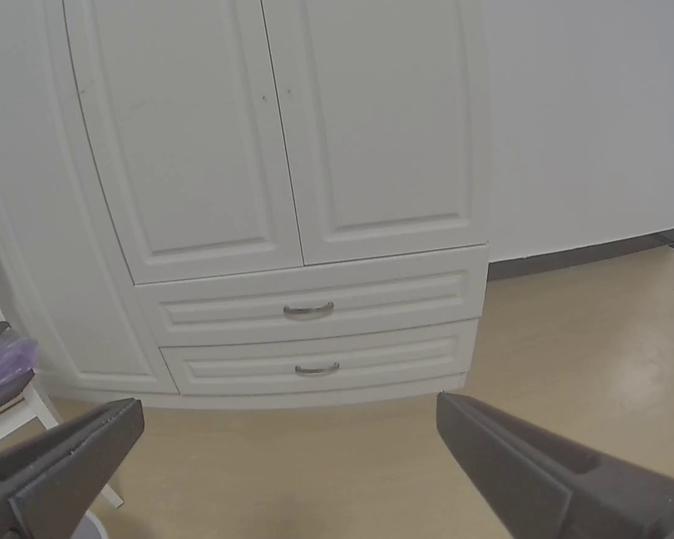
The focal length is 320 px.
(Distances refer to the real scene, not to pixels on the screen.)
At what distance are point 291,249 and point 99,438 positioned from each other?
0.583 m

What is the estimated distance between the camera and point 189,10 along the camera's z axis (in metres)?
0.412

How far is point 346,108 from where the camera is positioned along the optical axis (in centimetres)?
52.4

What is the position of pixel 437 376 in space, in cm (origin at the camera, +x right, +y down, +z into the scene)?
(26.9, 28.1, 82.5)

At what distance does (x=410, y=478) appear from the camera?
656 millimetres

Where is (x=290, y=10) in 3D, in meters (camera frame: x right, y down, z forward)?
(-0.065, -0.438, 0.437)

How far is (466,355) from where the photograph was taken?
79.9 centimetres

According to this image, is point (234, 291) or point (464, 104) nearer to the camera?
point (464, 104)

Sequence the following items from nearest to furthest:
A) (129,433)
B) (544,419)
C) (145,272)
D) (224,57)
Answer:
(129,433)
(224,57)
(145,272)
(544,419)

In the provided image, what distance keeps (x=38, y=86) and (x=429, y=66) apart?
0.790 meters

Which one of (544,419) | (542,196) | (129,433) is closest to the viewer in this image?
(129,433)

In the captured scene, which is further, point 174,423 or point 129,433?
point 174,423

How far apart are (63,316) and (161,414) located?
0.409 metres

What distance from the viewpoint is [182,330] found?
70.5 cm

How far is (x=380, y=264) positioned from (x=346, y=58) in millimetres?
396

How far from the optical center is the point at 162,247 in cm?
61.0

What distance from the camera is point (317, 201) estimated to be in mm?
597

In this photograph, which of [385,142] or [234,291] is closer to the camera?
[385,142]

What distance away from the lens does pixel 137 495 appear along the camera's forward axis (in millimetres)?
594

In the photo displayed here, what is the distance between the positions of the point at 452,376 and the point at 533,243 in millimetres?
841

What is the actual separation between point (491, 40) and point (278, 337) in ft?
3.954

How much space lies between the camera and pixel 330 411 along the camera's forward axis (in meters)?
0.851

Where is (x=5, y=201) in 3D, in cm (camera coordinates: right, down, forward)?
(-80.5, -15.4, 51.0)
